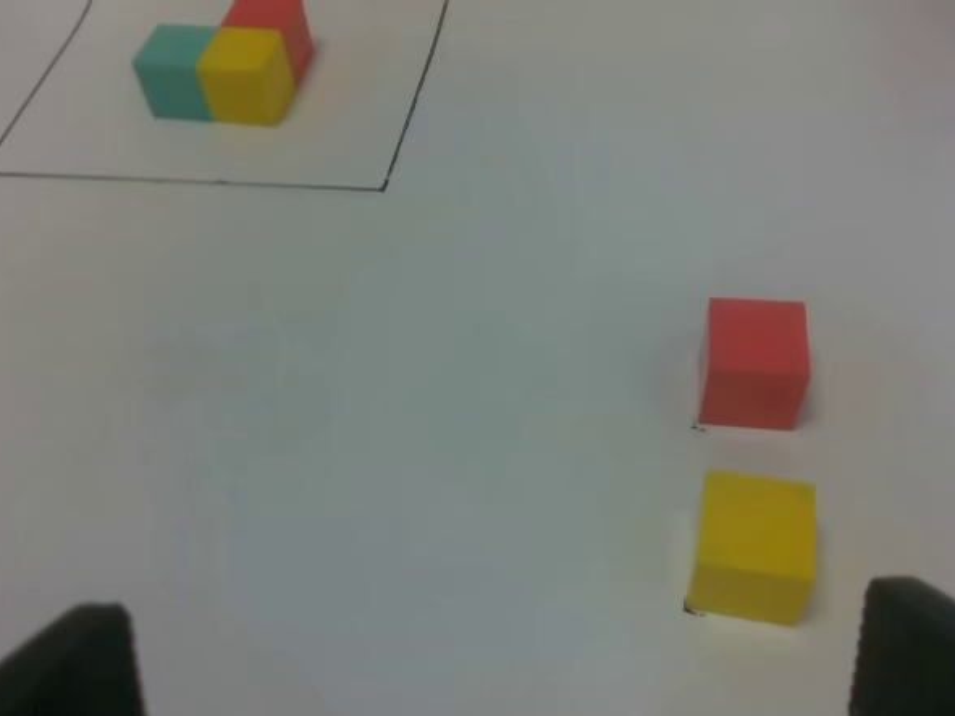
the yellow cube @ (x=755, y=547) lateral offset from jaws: Right: 4 in
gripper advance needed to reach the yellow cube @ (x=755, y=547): 8 in
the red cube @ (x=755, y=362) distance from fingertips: 12 in
